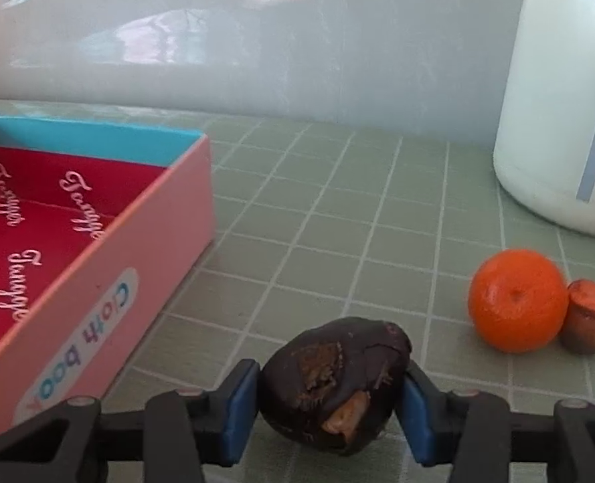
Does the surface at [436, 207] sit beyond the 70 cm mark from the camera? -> no
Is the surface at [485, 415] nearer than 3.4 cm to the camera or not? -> no
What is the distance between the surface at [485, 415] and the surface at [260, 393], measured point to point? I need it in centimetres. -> 6.0 cm
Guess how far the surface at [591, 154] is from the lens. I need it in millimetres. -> 235 mm
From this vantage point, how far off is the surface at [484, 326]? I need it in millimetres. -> 181 mm
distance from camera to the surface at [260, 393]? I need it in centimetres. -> 12.3 cm
